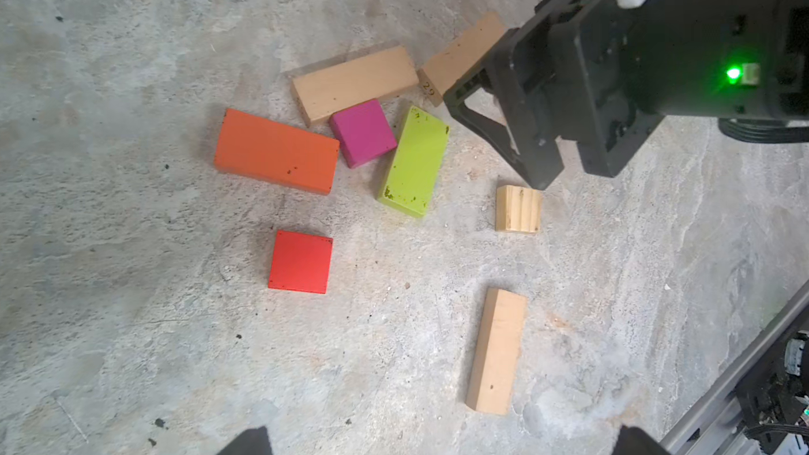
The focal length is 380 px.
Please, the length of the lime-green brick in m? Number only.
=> 0.063
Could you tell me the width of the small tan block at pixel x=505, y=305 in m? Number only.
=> 0.030
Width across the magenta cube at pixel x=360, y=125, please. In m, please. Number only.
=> 0.031
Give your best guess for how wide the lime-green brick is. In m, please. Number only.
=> 0.030
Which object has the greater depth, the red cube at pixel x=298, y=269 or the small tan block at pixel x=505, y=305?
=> small tan block
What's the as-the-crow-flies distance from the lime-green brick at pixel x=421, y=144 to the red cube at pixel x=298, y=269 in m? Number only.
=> 0.103
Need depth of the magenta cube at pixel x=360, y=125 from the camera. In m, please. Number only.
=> 0.232
